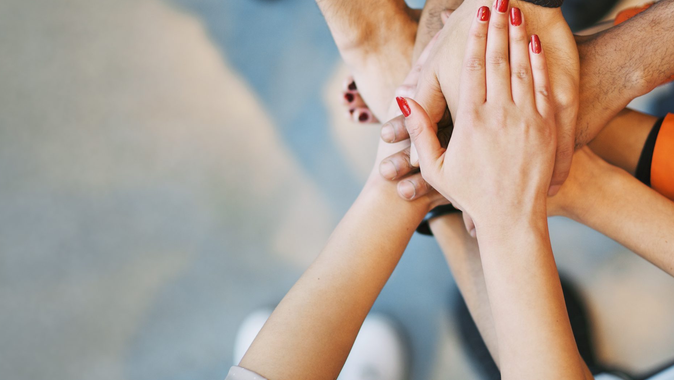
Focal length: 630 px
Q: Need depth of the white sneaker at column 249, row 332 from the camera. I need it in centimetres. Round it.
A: 76 cm
